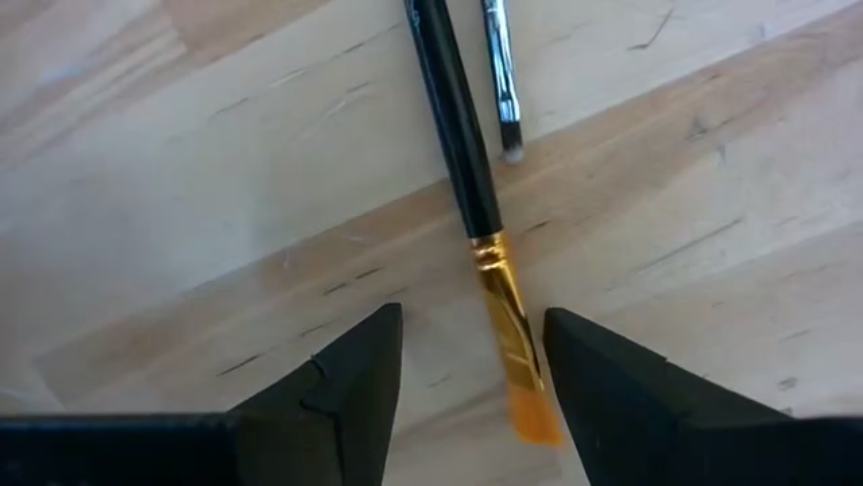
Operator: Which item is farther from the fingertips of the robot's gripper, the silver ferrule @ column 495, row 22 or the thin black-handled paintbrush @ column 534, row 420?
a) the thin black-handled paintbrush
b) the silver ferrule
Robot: b) the silver ferrule
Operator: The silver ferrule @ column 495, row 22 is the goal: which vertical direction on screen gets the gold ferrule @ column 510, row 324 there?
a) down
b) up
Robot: b) up
